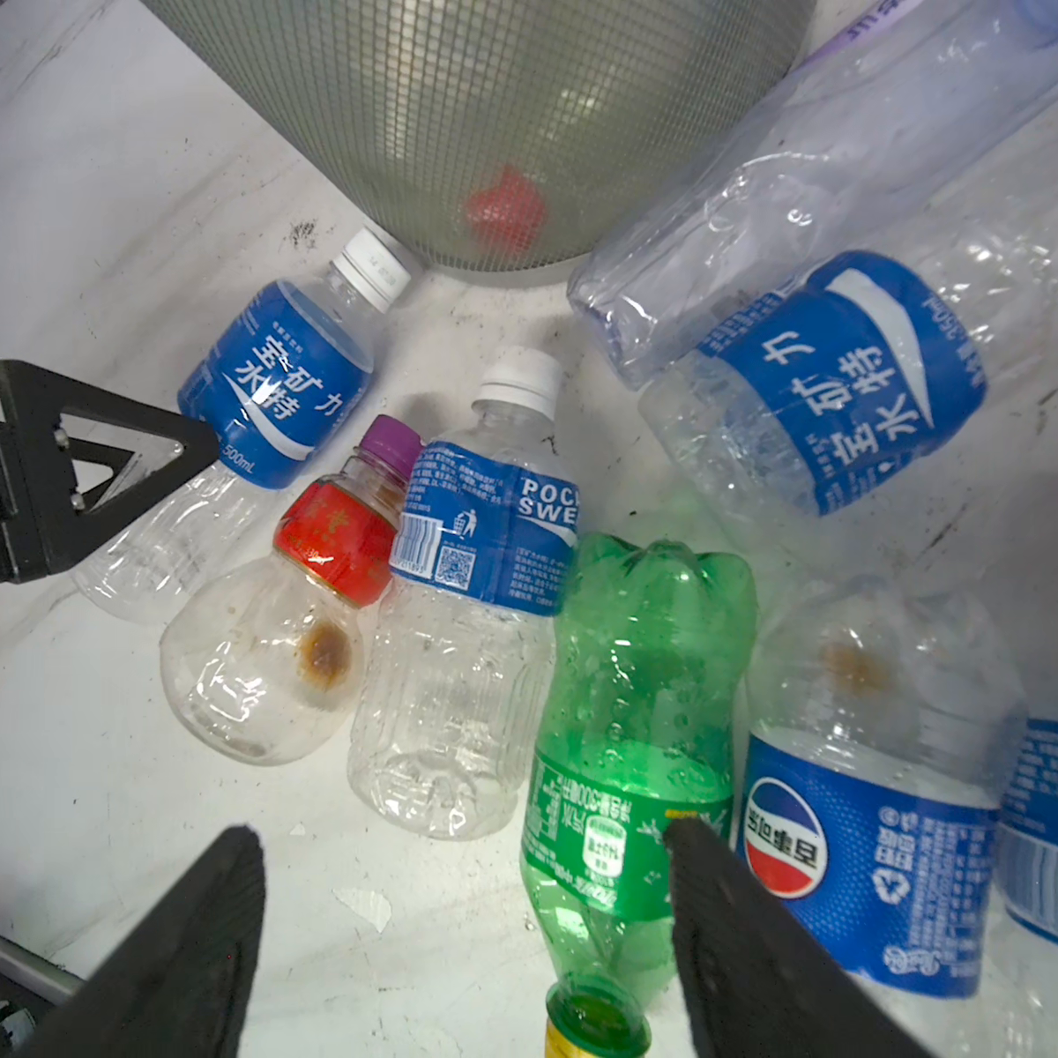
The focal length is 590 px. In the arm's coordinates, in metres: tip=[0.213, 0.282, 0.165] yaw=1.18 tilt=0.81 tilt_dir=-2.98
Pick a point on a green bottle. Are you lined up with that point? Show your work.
Green bottle: pixel (637, 715)
Spot straight below the gripper: (601, 752)
Offset right in the picture ~ 0.011 m
Offset up in the picture ~ 0.010 m
Picture right, in the arm's axes = (cos(yaw), sin(yaw)) = (cos(1.18), sin(1.18)) = (0.381, 0.925)
Picture up, in the arm's axes = (-sin(yaw), cos(yaw)) = (-0.925, 0.381)
Move = offset right * picture right + offset up * picture up = 0.011 * (0.381, 0.925) + 0.010 * (-0.925, 0.381) = (-0.005, 0.014) m
Target = tip + move = (0.213, 0.282) + (-0.005, 0.014) = (0.208, 0.296) m
Distance to move = sqrt((-0.005)**2 + 0.014**2) = 0.015 m
Lined up (within 0.02 m)? 0.015 < 0.02, so yes
